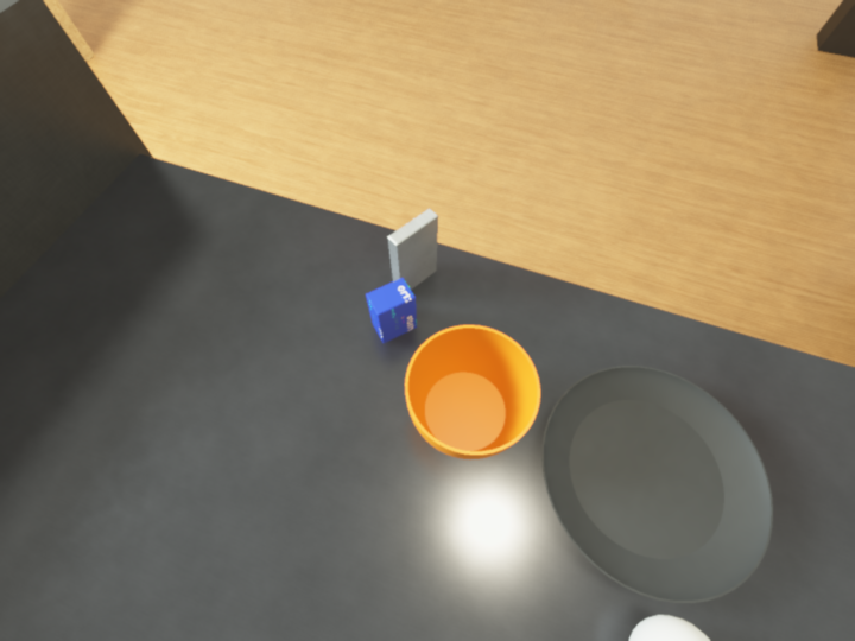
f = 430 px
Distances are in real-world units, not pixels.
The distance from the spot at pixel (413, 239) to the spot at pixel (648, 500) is 0.267 meters.
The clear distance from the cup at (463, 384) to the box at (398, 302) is 0.041 meters.
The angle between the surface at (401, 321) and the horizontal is 90°.
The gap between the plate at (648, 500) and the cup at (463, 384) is 0.021 meters.
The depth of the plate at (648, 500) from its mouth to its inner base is 0.014 meters.
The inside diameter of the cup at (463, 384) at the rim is 0.089 meters.
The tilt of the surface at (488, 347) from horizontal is 83°.
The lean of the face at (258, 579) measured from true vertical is 90°.
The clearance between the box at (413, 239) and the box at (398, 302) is 0.013 meters.
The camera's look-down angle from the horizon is 63°.
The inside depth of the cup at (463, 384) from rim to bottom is 0.062 meters.
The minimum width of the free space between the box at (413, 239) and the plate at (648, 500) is 0.163 meters.
